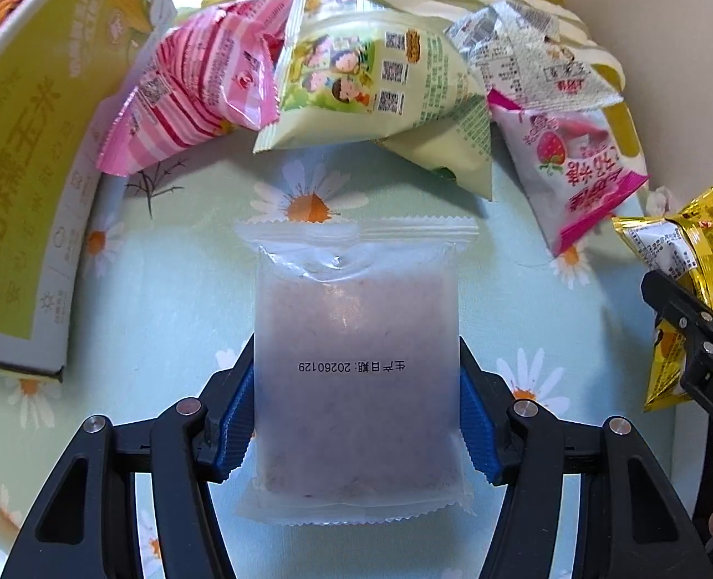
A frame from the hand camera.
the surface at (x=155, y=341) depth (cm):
14.6
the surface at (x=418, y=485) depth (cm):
8.4
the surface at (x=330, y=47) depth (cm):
11.7
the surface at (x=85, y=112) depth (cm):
12.1
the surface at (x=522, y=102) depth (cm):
16.6
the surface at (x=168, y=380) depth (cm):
14.3
